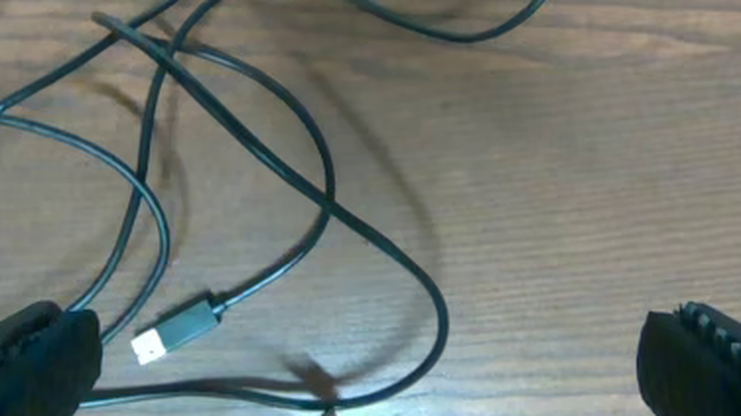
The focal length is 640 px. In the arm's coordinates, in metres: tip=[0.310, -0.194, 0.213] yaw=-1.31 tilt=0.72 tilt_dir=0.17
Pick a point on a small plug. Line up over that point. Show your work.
Small plug: pixel (192, 320)
Spot straight below the gripper: (332, 303)
Offset right in the image ≈ -0.065 m
Offset up in the image ≈ -0.008 m
Image right, in the arm's axes = (cos(yaw), sin(yaw)) = (cos(-1.31), sin(-1.31)) = (0.258, -0.966)
Image up, in the arm's axes = (-sin(yaw), cos(yaw)) = (0.966, 0.258)
Move = offset right * image right + offset up * image up = -0.065 * (0.258, -0.966) + (-0.008) * (0.966, 0.258) = (-0.024, 0.061) m
New position = tip + move = (0.310, -0.194) + (-0.024, 0.061) = (0.286, -0.133) m
Length of the move = sqrt((-0.024)^2 + 0.061^2) = 0.066 m
Lined up before the move (within 0.02 m)? 0.066 >= 0.02, so no
